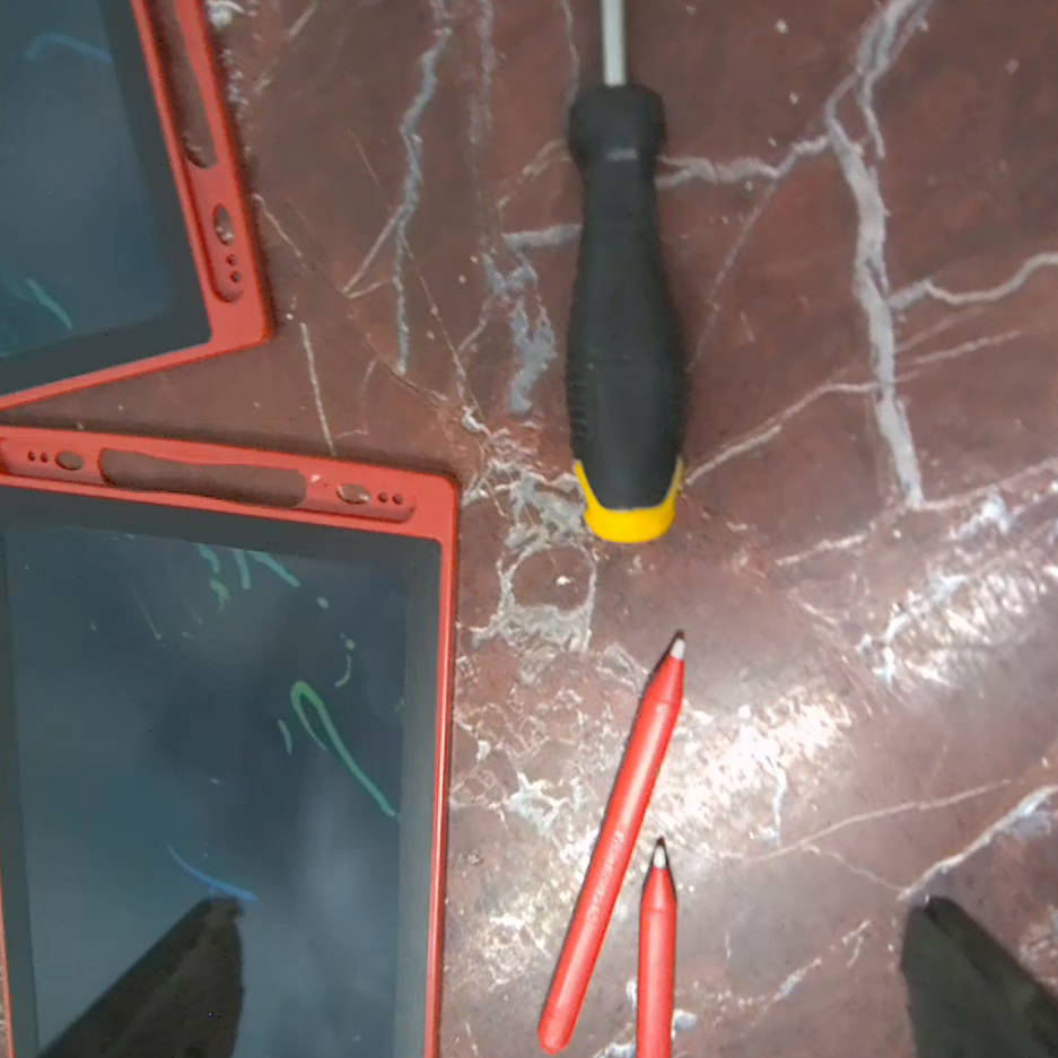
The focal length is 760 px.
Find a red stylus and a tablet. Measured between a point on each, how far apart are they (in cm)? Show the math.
Red stylus: at (666, 691), depth ≈ 18.8 cm
Tablet: at (215, 639), depth ≈ 20.8 cm
Difference across the image ≈ 12.1 cm
Depth difference = 20.8 - 18.8 = 2.0 cm
Straight-line distance = √(difference across the image² + depth difference²) = √(12.1² + 2.0²) = 12.3 cm
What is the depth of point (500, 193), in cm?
17.7
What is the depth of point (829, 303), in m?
0.168
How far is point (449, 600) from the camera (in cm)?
19.3
